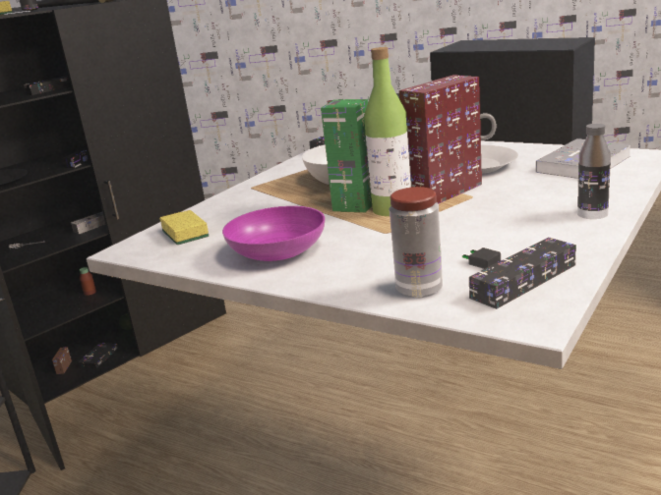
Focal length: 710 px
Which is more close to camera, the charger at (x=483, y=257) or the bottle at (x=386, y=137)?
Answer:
The charger
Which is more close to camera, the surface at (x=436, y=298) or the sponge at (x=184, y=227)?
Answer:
The surface at (x=436, y=298)
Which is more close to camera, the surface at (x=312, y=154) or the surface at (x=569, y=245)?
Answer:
The surface at (x=569, y=245)
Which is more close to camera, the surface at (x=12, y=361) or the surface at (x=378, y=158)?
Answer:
The surface at (x=378, y=158)
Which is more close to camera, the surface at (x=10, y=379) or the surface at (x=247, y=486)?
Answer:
The surface at (x=247, y=486)
